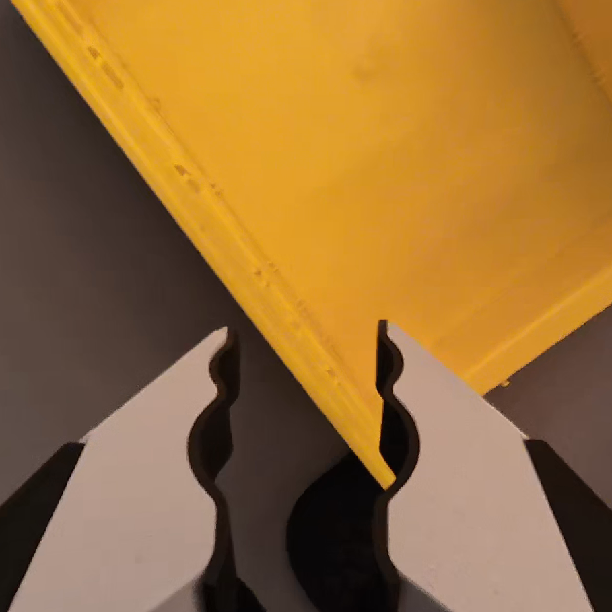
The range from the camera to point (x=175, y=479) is 8.3 cm.
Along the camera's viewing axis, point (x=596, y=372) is 29.6 cm out.
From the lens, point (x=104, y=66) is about 20.0 cm away.
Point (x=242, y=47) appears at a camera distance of 27.5 cm.
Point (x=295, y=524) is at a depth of 28.5 cm.
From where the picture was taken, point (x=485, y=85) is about 28.3 cm away.
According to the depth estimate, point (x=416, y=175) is 28.4 cm from the camera.
